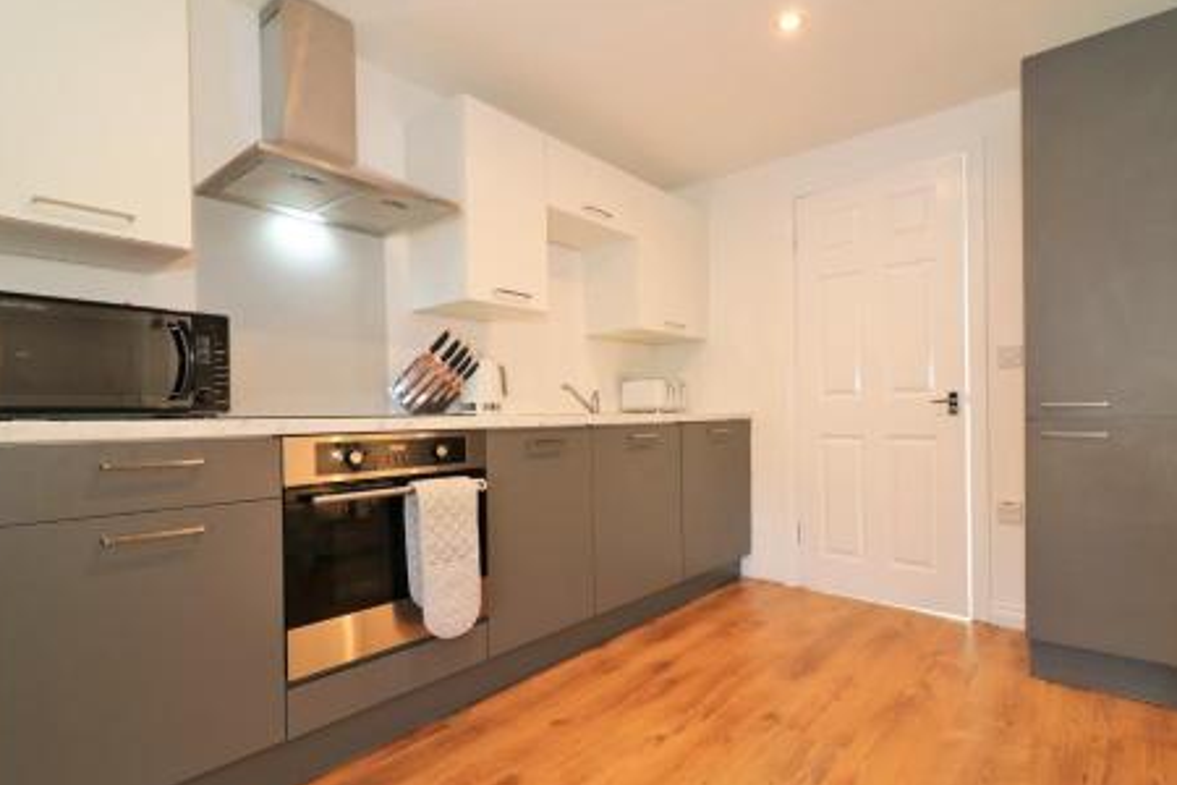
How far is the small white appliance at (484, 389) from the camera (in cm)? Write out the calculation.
Opposite edges: (484, 359), (484, 413)
Real size: about 21.5 cm
Apparent size = 413 - 359 = 54 px
Focal length: about 610 px
Depth = focal length * real size / apparent size = 610 * 21.5 / 54 = 242.9 cm
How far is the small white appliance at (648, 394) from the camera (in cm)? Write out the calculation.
Opposite edges: (619, 394), (684, 394)
Real size: about 34.8 cm
Apparent size = 684 - 619 = 65 px
Depth = focal length * real size / apparent size = 610 * 34.8 / 65 = 326.6 cm
